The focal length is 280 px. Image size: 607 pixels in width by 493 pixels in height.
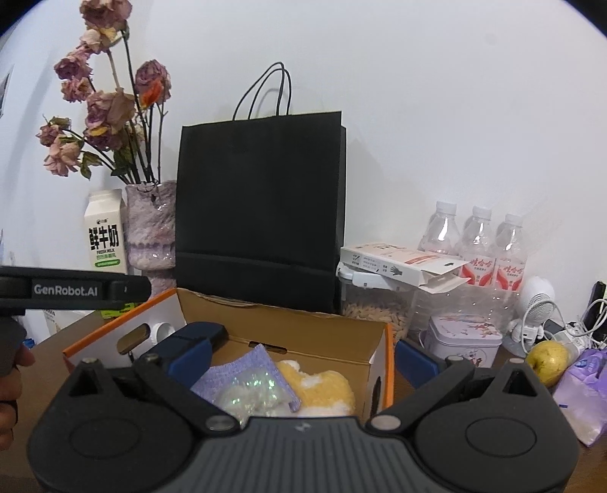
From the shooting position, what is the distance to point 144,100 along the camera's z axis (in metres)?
0.236

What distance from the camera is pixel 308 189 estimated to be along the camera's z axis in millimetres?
327

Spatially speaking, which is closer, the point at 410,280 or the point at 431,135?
the point at 410,280

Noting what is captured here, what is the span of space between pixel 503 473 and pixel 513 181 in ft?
1.572

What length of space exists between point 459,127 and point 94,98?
1.793ft

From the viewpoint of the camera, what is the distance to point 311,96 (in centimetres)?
39.5

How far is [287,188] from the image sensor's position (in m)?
0.336

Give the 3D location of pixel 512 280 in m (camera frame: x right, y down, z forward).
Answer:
(0.321, 0.010, 0.349)

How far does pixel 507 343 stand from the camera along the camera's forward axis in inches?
15.08

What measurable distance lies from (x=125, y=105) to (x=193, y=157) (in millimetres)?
138

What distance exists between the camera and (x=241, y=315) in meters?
0.390

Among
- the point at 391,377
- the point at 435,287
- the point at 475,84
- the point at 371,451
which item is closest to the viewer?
the point at 371,451

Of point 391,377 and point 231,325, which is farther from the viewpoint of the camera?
point 231,325

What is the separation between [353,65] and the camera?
361 mm

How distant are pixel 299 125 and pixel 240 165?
0.095 meters

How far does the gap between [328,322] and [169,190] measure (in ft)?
1.027

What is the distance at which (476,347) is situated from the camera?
312 mm

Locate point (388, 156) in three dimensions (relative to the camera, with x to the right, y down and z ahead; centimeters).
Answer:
(13.1, -18.2, 39.7)

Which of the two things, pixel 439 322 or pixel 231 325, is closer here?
pixel 439 322

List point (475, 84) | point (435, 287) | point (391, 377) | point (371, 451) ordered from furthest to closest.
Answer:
point (475, 84) → point (435, 287) → point (391, 377) → point (371, 451)

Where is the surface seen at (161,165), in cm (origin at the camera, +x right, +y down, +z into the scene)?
(-29.2, -22.2, 49.4)

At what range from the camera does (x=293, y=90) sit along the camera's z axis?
39.9cm

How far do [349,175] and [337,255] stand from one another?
0.492ft
